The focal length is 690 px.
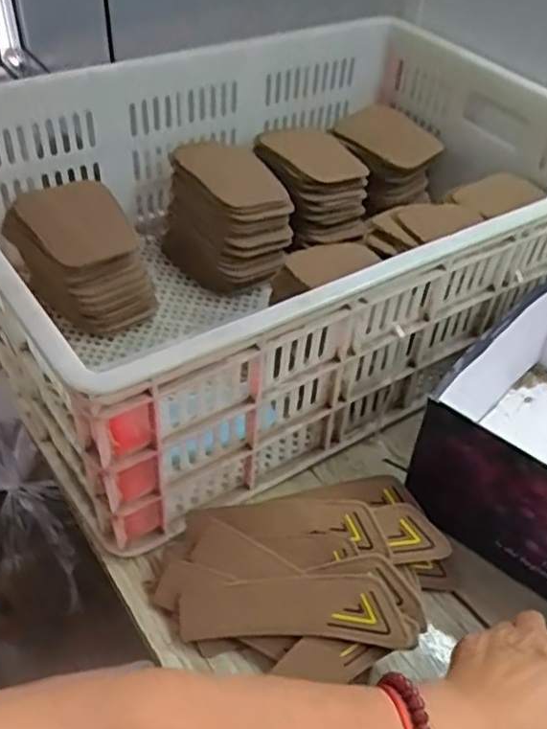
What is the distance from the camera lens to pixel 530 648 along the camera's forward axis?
387mm

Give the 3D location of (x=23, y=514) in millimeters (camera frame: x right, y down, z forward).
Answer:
(-336, 203, 907)

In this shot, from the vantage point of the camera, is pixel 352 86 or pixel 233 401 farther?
pixel 352 86

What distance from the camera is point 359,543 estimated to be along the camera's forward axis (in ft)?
1.596

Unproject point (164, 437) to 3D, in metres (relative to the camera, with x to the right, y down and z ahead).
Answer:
(-0.073, 0.050, 0.459)

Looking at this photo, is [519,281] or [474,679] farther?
[519,281]

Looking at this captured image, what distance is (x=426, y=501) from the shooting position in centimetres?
54.7

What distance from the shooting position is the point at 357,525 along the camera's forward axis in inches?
19.46

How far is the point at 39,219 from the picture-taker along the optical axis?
2.127 ft

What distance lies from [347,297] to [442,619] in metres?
0.248

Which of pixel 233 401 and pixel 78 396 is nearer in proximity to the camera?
pixel 78 396

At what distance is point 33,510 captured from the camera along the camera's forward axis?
909 millimetres

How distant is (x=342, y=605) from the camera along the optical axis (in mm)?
450

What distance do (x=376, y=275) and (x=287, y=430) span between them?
0.143m

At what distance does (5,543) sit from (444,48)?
83.8 centimetres

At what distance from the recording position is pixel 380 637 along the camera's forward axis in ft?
1.437

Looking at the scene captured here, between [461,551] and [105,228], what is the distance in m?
0.416

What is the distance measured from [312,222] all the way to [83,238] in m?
0.283

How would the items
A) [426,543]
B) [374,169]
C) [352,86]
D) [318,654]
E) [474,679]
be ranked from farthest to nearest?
[352,86]
[374,169]
[426,543]
[318,654]
[474,679]

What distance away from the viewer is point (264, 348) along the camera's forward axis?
46.5 centimetres

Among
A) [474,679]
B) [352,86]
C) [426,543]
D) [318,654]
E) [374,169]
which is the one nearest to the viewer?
[474,679]

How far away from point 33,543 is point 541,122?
0.775m

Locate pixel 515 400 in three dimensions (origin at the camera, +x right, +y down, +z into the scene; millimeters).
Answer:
(239, 37, 681)
